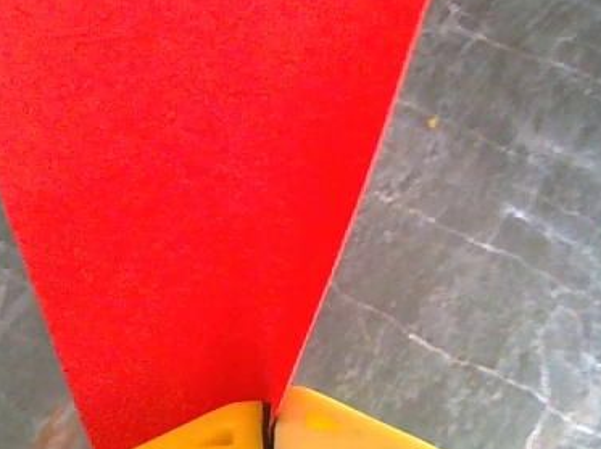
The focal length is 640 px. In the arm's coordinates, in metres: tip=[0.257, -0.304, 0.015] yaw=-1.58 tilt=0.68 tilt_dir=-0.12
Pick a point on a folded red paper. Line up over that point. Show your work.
Folded red paper: at (186, 95)
Going straight down, the gripper lands at: (278, 423)
Gap right in the picture ≈ -0.014 m
Gap up in the picture ≈ 0.050 m
Picture right, in the arm's axes = (cos(yaw), sin(yaw)) = (cos(-1.58), sin(-1.58)) = (-0.009, -1.000)
Picture up, in the arm's axes = (-sin(yaw), cos(yaw)) = (1.000, -0.009)
Move = gap right * picture right + gap up * picture up = -0.014 * (-0.009, -1.000) + 0.050 * (1.000, -0.009) = (0.050, 0.014) m
Goal = tip + move = (0.257, -0.304) + (0.050, 0.014) = (0.307, -0.290) m
Distance to move = sqrt(0.050^2 + 0.014^2) = 0.052 m
Lined up before the move (within 0.02 m)? 0.052 >= 0.02, so no
